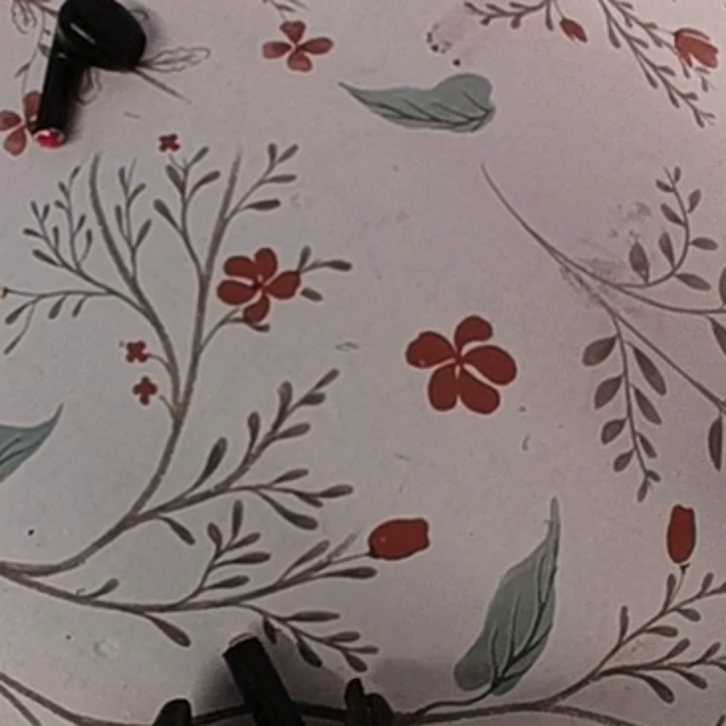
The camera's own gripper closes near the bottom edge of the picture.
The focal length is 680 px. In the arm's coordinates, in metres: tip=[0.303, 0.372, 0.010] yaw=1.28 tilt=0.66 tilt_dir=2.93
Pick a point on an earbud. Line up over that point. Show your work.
Earbud: pixel (100, 34)
Going straight down, the gripper lands at: (274, 719)
Error right in the image ≈ -0.028 m
Error up in the image ≈ 0.118 m
Image right, in the arm's axes = (cos(yaw), sin(yaw)) = (cos(1.28), sin(1.28)) = (0.287, 0.958)
Image up, in the arm's axes = (-sin(yaw), cos(yaw)) = (-0.958, 0.287)
Move = error right × image right + error up × image up = -0.028 × (0.287, 0.958) + 0.118 × (-0.958, 0.287) = (-0.121, 0.007) m
Target = tip + move = (0.303, 0.372) + (-0.121, 0.007) = (0.182, 0.379) m
Length of the move = √((-0.121)² + 0.007²) = 0.121 m
Lined up before the move (within 0.02 m)? 0.121 ≥ 0.02, so no
